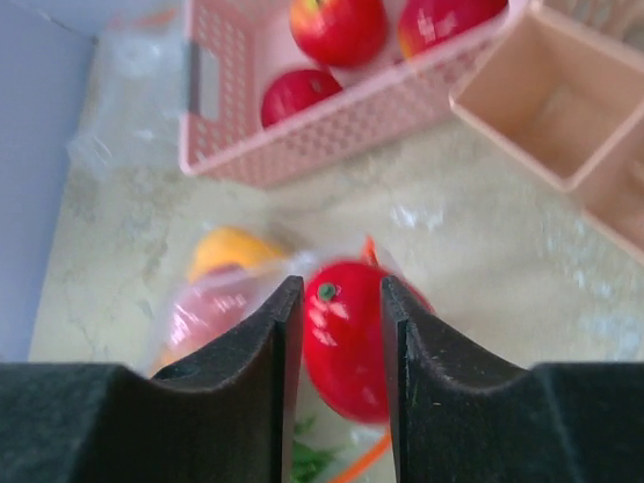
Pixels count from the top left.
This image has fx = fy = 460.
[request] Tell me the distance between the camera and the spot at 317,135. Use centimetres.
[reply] The camera is 34.8 centimetres from the spot at 317,135.
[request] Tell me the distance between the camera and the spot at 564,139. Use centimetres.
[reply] The camera is 28.5 centimetres from the spot at 564,139.
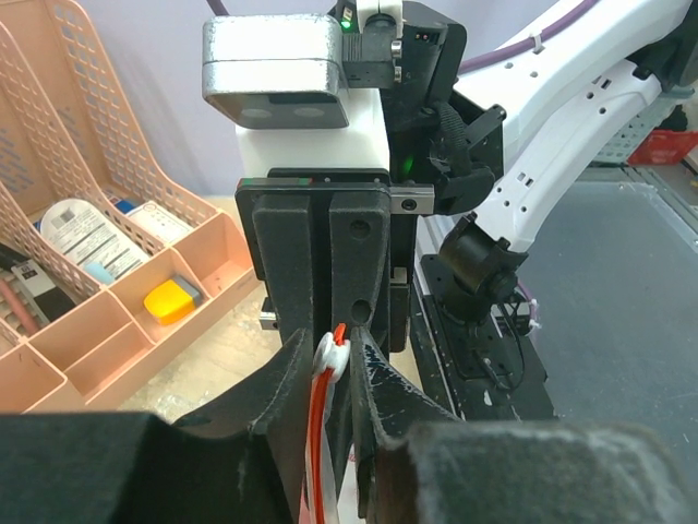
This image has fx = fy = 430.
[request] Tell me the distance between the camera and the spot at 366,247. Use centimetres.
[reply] The camera is 15.7 centimetres from the spot at 366,247.
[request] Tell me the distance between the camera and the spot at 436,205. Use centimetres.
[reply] The camera is 27.2 centimetres from the spot at 436,205.
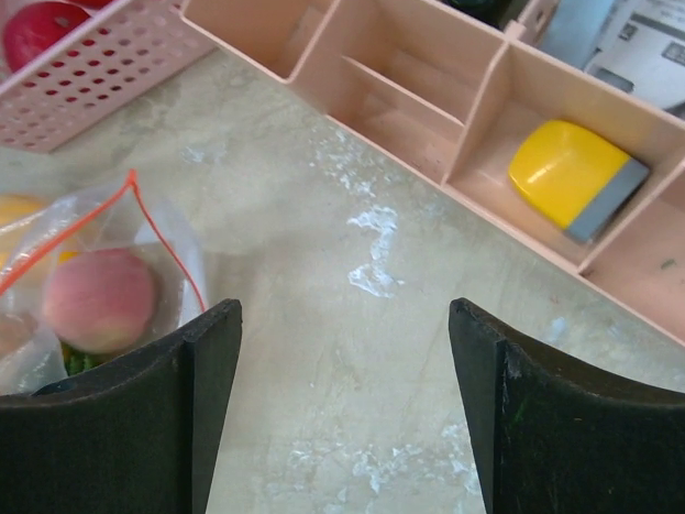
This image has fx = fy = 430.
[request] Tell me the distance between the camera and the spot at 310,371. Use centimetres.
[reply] The camera is 29.8 centimetres from the spot at 310,371.
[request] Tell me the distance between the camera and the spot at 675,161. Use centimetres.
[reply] The camera is 16.0 centimetres from the spot at 675,161.
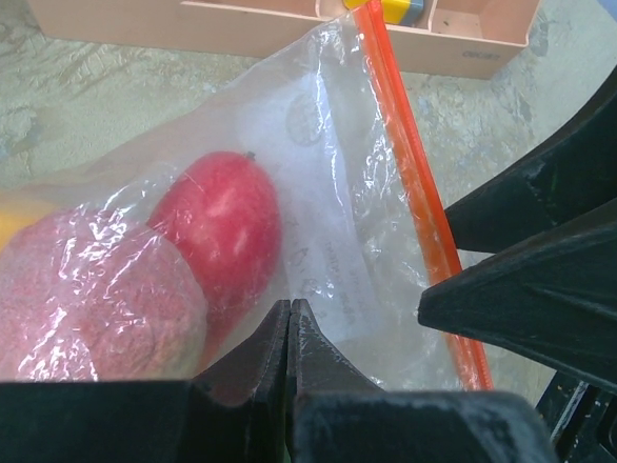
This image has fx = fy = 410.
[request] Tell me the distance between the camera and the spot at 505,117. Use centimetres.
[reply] The camera is 33.3 centimetres from the spot at 505,117.
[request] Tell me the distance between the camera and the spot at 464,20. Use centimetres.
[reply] The camera is 34.2 centimetres from the spot at 464,20.
